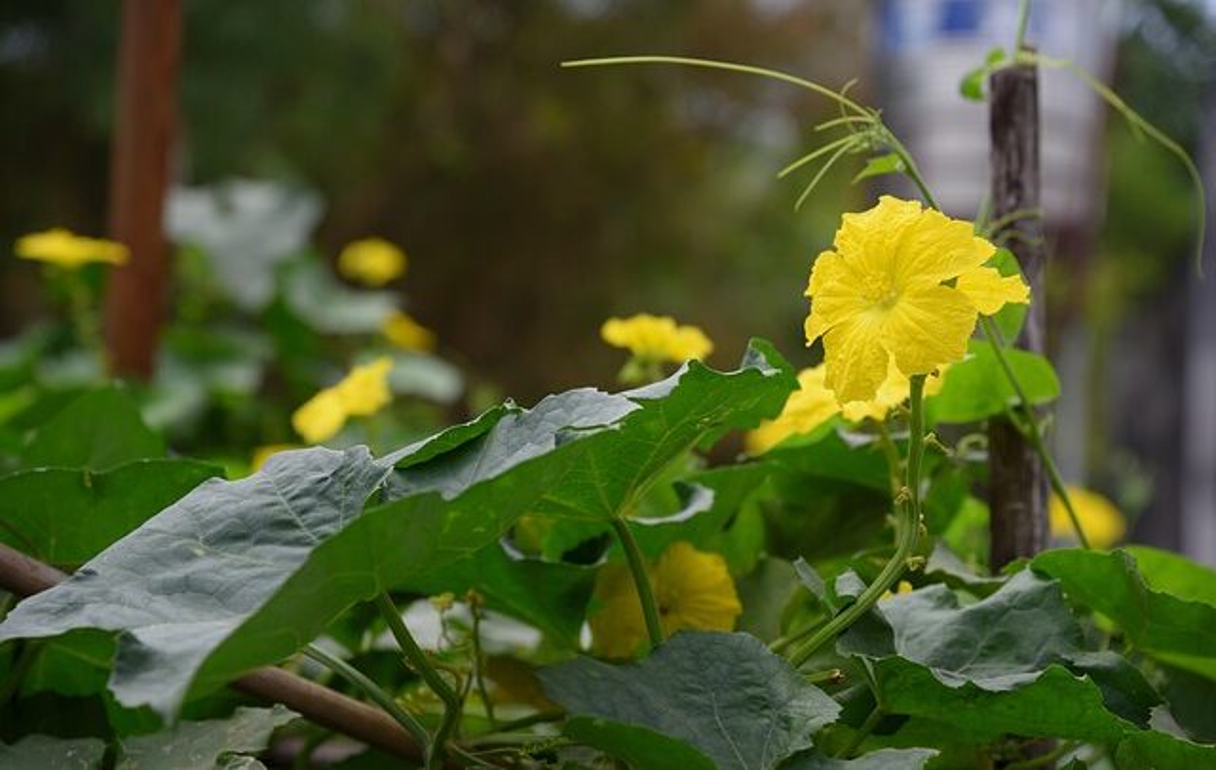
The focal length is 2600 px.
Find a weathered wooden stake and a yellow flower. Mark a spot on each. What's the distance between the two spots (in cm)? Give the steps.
Weathered wooden stake: pixel (1030, 251), depth ≈ 151.5 cm
Yellow flower: pixel (901, 295), depth ≈ 118.6 cm
Gap in the image plane ≈ 11.8 cm
Depth gap = 151.5 − 118.6 = 32.9 cm
Total distance = √(gap in the image plane² + depth gap²) = √(11.8² + 32.9²) = 35.0 cm
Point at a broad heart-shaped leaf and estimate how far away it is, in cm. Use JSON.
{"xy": [998, 666], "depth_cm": 122.2}
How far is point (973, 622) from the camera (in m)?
1.241
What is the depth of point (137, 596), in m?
1.101
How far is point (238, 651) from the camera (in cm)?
104.2
